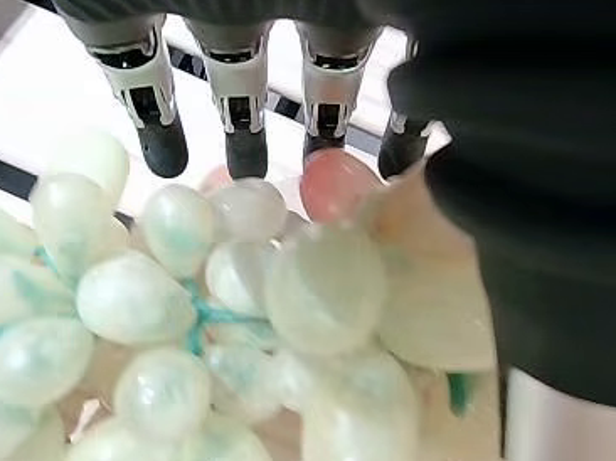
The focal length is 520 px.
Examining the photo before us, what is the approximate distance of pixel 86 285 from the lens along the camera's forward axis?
11.5cm

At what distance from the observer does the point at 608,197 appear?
0.168ft

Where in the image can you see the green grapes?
(189, 354)

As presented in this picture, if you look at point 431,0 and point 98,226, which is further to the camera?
point 98,226

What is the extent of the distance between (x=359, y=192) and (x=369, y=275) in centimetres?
5.6

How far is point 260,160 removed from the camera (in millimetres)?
161

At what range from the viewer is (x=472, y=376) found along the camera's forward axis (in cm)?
9.4

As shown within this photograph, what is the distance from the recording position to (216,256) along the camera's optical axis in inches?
4.83

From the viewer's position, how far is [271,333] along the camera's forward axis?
11.2 cm

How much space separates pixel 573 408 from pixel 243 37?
3.38 inches

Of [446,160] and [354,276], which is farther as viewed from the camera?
[354,276]

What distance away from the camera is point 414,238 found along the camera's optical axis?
0.100m

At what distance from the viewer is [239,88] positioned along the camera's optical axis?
0.134 m

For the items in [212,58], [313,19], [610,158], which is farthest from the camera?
[212,58]

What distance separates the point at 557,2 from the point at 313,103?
0.354ft

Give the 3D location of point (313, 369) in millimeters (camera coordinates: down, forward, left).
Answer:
(27, 101, -1)

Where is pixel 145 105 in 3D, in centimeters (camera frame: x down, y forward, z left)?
(-3.0, 13.1, 4.0)

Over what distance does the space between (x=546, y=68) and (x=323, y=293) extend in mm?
56
